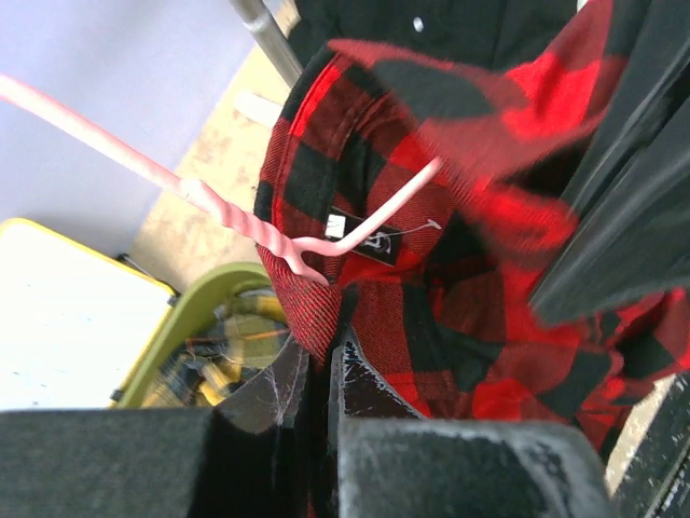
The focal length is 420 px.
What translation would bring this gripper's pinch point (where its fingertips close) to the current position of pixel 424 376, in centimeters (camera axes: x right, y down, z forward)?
(3.9, 2.2, 2.6)

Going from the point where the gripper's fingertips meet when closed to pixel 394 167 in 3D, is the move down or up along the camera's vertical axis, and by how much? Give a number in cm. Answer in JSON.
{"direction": "up", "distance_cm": 6.5}

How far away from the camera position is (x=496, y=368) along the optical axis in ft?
0.64

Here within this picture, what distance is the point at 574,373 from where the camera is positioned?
0.19 m

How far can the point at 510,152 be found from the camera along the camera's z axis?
0.11 m

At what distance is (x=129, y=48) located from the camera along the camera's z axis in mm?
521

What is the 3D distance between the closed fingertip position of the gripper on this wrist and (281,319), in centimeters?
29.0

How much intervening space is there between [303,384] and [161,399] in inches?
14.98

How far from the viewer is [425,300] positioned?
0.19m

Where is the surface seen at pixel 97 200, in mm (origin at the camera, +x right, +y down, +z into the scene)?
(-351, -87, 578)

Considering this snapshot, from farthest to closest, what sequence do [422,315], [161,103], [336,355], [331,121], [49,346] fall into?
[161,103], [49,346], [422,315], [331,121], [336,355]

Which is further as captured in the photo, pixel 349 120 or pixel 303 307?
pixel 349 120

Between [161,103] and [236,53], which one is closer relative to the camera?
[161,103]

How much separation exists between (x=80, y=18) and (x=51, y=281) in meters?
0.31

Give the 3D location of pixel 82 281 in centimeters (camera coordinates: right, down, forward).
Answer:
(-34.1, 2.3, 52.8)

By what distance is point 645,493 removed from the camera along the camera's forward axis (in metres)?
0.42

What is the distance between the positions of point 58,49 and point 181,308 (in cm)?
32.7

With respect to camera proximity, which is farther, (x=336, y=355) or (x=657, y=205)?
(x=336, y=355)

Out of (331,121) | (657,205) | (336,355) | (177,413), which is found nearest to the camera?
(177,413)

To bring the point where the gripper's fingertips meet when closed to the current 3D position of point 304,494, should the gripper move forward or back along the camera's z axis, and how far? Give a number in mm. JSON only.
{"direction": "back", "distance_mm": 68}

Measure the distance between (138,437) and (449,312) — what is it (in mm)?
186

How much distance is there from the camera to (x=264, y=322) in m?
0.41

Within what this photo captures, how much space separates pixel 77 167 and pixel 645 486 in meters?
0.75

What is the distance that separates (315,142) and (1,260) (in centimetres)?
52.1

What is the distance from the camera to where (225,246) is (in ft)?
1.98

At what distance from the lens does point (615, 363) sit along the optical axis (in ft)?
0.60

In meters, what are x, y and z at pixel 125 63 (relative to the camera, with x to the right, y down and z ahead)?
(-0.285, -0.252, 0.525)
